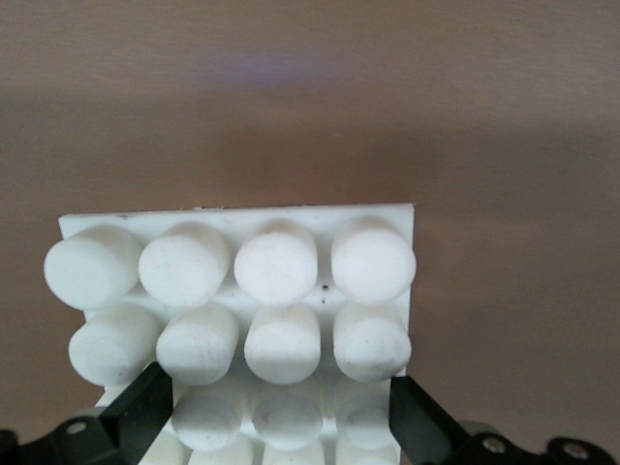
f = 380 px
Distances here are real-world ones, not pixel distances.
Find the distance between the spot at pixel (66, 377) and the spot at pixel (284, 216).
Answer: 12.8 cm
How far is the spot at pixel (48, 62) from where the picture was taken?
Answer: 12.3 cm
does the spot at pixel (284, 216) sit further than 7 cm away from the lens
Answer: yes
Tell me the distance from the camera to the spot at pixel (15, 111).
Answer: 12.8 cm
